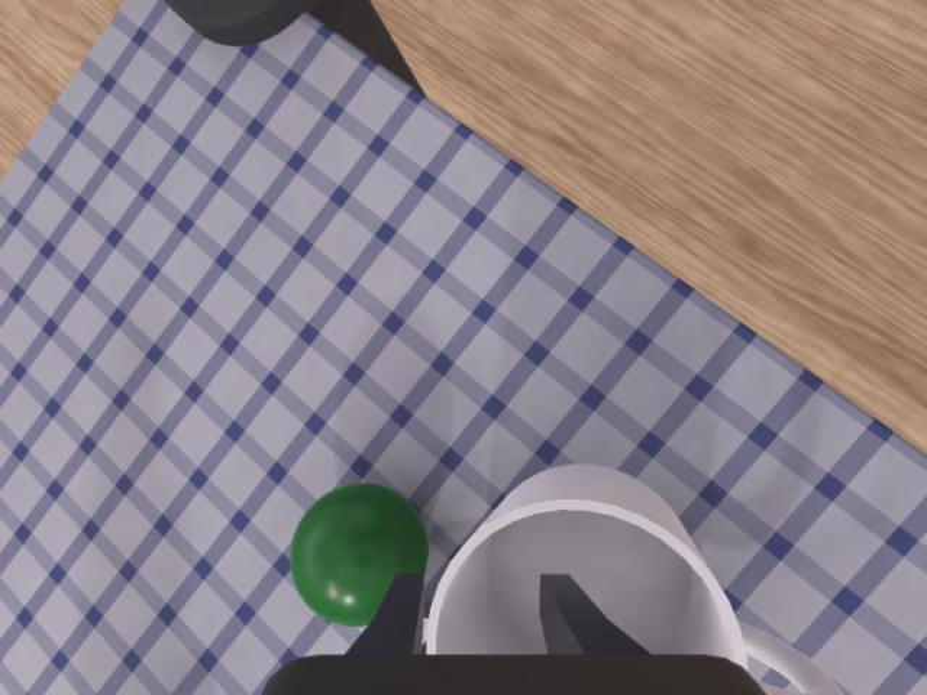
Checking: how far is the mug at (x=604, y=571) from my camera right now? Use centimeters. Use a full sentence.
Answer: The estimated depth of the mug at (x=604, y=571) from the camera is 25.0 cm.
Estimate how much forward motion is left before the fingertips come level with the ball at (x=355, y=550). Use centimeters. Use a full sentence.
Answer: The gripper's remaining advance to be level with the ball at (x=355, y=550) is 8.1 cm.
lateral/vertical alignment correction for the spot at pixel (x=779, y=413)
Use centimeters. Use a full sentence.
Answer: The gripper is lined up with the spot at pixel (x=779, y=413) once it moves 12.7 cm right and 2.3 cm up.
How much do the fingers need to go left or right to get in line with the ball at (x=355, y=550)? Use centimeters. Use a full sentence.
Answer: In the left-right direction, the ball at (x=355, y=550) is displaced from the claw by 4.3 cm left.
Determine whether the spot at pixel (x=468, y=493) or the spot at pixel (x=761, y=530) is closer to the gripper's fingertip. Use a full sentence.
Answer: Of the spot at pixel (x=468, y=493) and the spot at pixel (x=761, y=530), the fingers are closer to the spot at pixel (x=468, y=493).
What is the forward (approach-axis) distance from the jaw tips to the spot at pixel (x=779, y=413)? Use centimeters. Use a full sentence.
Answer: The remaining forward travel before the fingers are even with the spot at pixel (x=779, y=413) is 10.2 cm.
